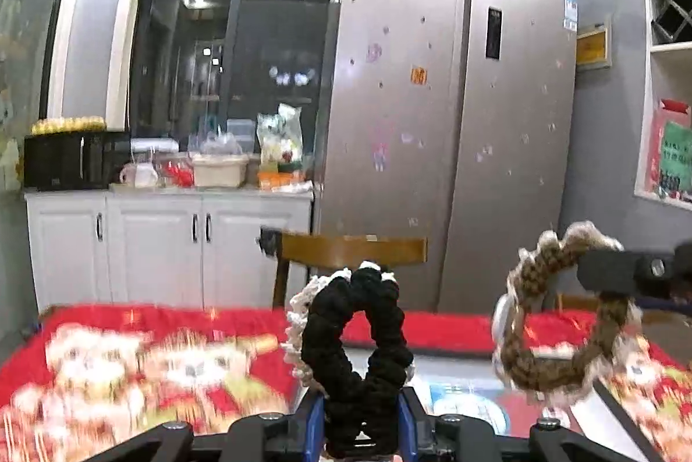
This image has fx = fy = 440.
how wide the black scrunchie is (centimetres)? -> 3.3
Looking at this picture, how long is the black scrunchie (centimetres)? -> 5.9
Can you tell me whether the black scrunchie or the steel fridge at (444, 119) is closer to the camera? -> black scrunchie
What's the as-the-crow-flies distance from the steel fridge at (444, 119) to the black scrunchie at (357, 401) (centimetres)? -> 141.8
